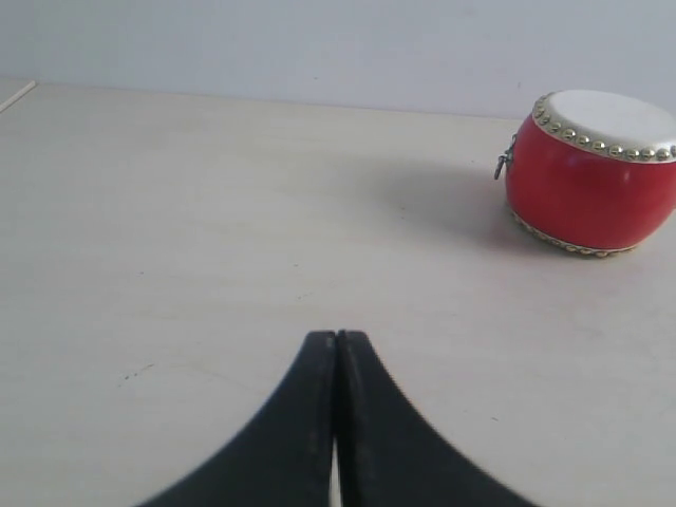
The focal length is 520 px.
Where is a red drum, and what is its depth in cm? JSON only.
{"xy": [589, 161], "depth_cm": 39.4}
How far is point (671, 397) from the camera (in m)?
0.333
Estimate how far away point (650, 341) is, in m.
0.371
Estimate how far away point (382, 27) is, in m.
0.618
